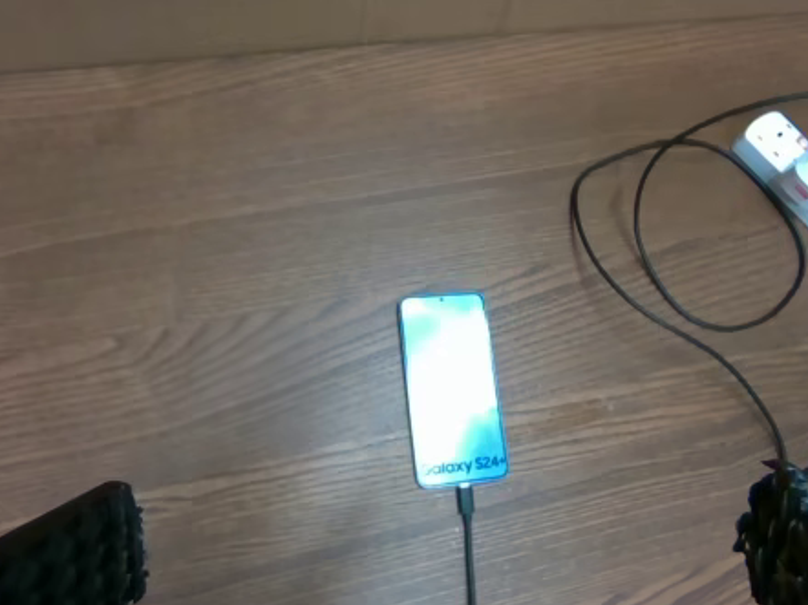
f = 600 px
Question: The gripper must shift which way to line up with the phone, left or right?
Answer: right

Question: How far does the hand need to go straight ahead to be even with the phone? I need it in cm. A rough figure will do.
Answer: 36

